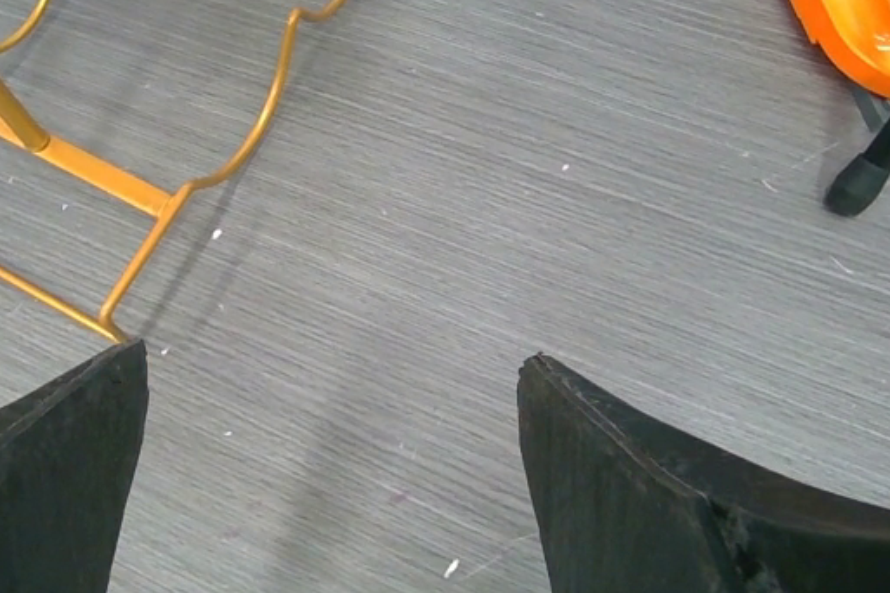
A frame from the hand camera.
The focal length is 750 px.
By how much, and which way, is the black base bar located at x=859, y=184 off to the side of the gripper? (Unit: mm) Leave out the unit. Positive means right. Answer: +236
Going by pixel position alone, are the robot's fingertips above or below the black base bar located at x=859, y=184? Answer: below
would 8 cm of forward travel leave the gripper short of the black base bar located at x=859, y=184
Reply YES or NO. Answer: YES
